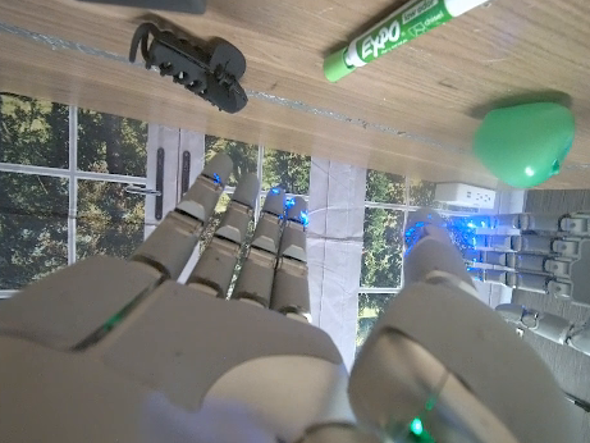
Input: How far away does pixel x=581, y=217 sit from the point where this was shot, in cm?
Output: I'd estimate 28.5 centimetres.
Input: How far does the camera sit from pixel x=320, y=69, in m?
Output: Roughly 0.260 metres.
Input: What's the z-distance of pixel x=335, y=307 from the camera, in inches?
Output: That's 26.6 inches.
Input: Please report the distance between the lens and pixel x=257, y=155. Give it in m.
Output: It's roughly 0.602 metres from the lens.
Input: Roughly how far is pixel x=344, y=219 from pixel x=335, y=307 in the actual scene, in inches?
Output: 7.7 inches or so.
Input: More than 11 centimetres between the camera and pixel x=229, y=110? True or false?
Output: true
